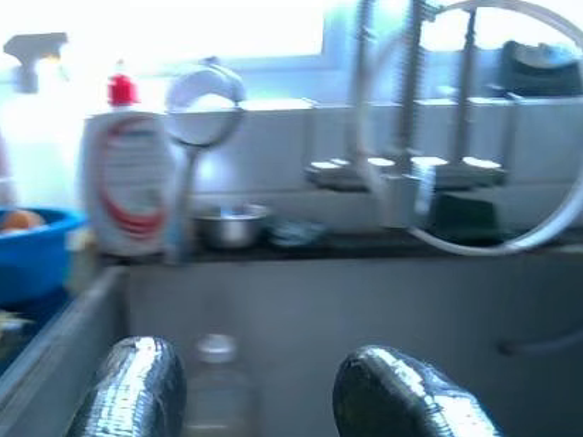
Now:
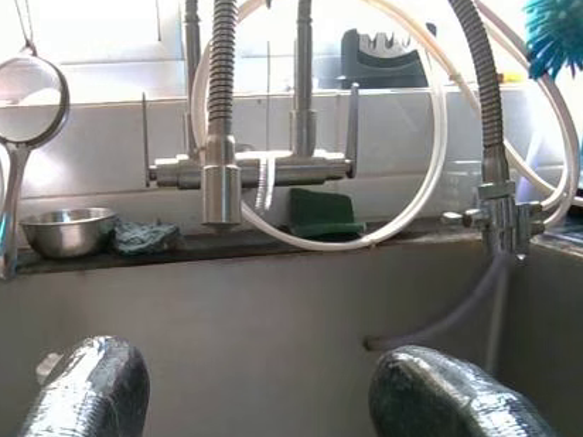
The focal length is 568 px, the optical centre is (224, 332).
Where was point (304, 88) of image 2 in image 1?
[462, 98]
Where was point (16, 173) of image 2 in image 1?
[190, 172]
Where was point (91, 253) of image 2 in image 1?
[249, 247]
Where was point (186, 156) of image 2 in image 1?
[343, 160]
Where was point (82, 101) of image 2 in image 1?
[253, 108]
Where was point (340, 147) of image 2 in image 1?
[491, 156]
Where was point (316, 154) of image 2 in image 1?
[468, 162]
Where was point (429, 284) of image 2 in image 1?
[572, 294]
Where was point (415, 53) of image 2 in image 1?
[575, 63]
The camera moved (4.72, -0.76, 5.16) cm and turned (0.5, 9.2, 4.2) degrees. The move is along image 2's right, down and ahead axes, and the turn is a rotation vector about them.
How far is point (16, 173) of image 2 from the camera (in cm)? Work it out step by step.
Same point in image 1: (190, 172)
Lens distortion: small
Corrected for the turn = (190, 172) rotated by (-0.5, -9.2, -4.2) degrees = (85, 180)
Shift in x = 85 - 16 = 69 px
Pixels from centre = 85 - 224 = -139 px
Depth = (focal length × move right - pixels from centre × move ahead) / shift = (568 × 4.72 - (-139) × 5.16) / 69 = (2680.96 - (-717.24)) / 69 = 3398.2 / 69 = 49.2 cm
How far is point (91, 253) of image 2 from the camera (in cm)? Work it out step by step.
Same point in image 1: (249, 247)
Lens distortion: small
Corrected for the turn = (249, 247) rotated by (-0.5, -9.2, -4.2) degrees = (151, 253)
Shift in x = 151 - 91 = 60 px
Pixels from centre = 151 - 224 = -73 px
Depth = (focal length × move right - pixels from centre × move ahead) / shift = (568 × 4.72 - (-73) × 5.16) / 60 = (2680.96 - (-376.68)) / 60 = 3057.64 / 60 = 51.0 cm
